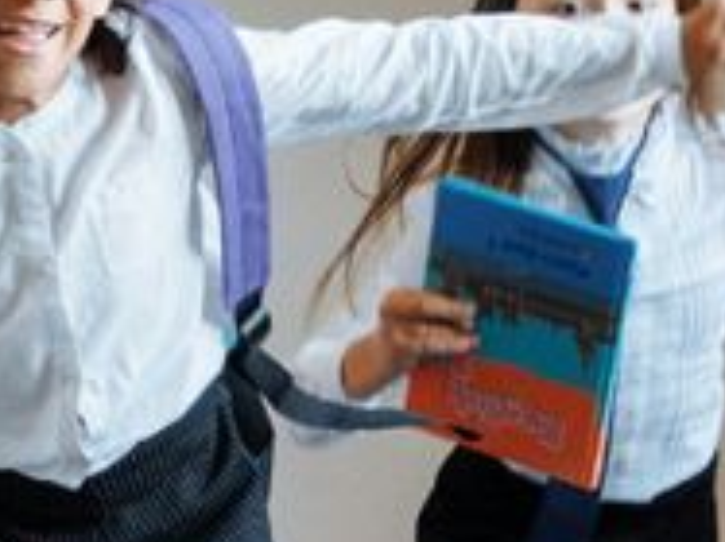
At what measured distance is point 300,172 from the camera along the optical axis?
533cm

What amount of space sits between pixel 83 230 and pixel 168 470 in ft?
0.69

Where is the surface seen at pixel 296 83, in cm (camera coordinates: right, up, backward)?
(-5, 15, -313)

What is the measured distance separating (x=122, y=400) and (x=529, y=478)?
2.61ft

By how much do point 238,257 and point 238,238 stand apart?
2 centimetres

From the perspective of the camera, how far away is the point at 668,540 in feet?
12.6

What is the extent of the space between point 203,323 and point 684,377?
2.82 ft

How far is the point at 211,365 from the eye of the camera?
3121 mm

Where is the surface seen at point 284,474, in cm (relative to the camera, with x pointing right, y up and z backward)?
(-11, -27, -538)

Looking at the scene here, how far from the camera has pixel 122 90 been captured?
3.09 metres

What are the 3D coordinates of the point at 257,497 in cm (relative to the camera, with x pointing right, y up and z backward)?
(-8, -18, -318)

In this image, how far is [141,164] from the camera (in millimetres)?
3053

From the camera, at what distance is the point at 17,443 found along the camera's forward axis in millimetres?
3025

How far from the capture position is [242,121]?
10.2 ft

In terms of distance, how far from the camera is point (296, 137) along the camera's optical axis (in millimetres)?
3220

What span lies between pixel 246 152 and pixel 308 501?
2.31 metres

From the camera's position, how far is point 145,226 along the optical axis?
304 centimetres
